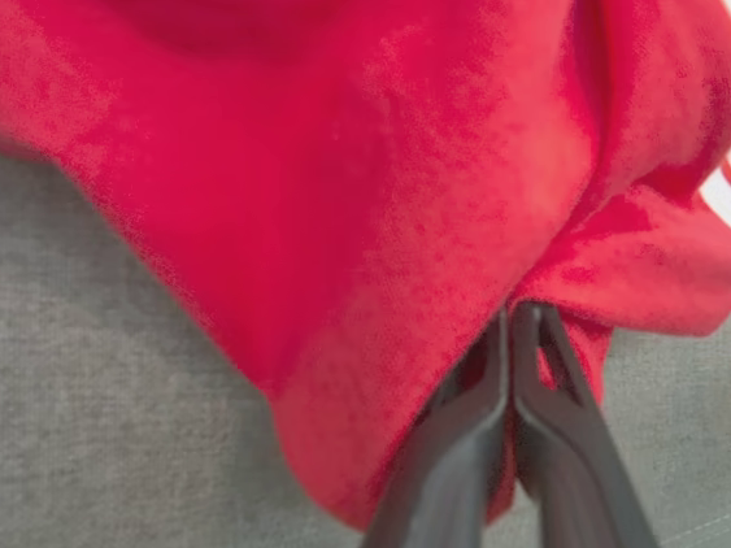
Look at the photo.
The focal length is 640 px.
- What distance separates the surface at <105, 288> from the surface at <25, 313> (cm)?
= 1.1
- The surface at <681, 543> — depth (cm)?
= 19.7
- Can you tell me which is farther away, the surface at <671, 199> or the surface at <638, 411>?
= surface at <638, 411>
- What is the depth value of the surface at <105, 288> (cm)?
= 10.8
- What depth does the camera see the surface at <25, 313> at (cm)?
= 10.2
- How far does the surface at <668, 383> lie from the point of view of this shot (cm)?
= 18.9
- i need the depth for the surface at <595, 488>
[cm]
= 6.4
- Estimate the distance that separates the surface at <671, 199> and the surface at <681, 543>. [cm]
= 14.6
